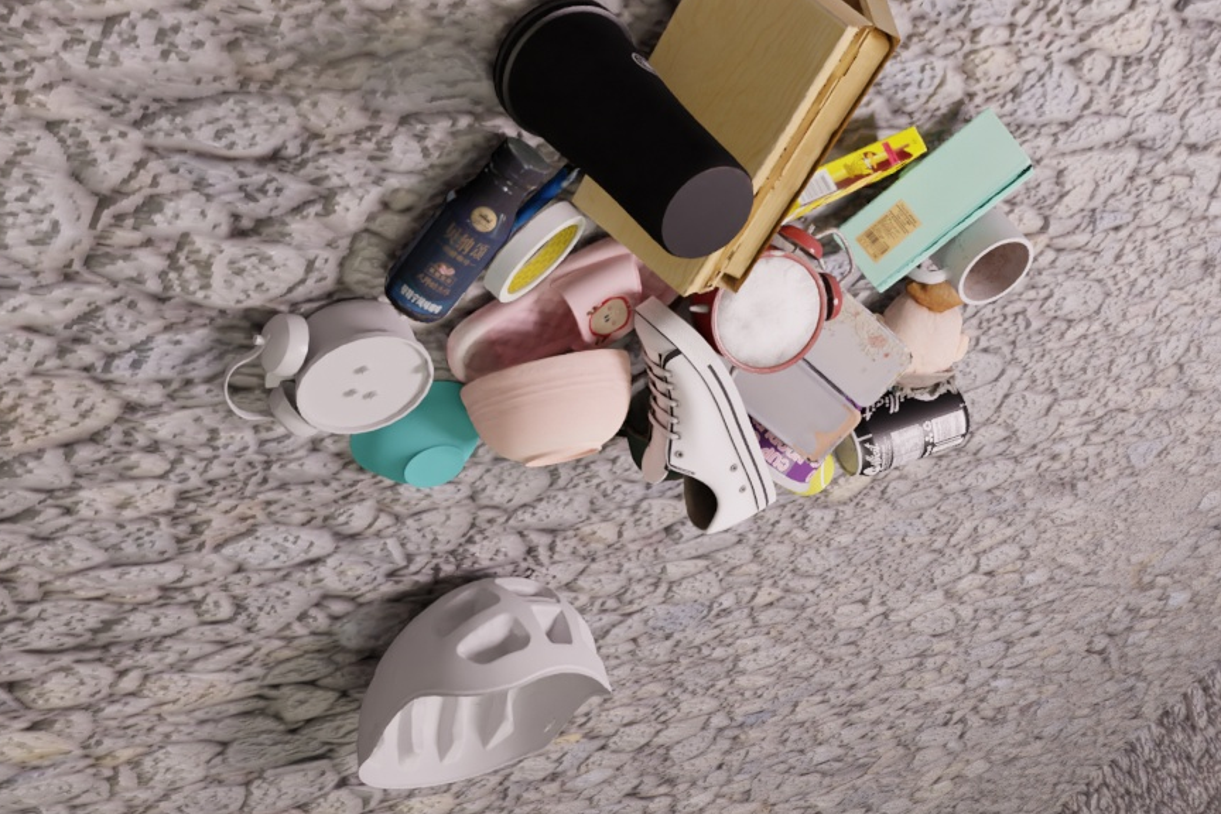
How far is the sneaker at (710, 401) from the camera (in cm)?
113.7
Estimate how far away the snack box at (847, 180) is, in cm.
111.6
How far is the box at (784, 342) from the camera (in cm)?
120.6
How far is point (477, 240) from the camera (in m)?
0.955
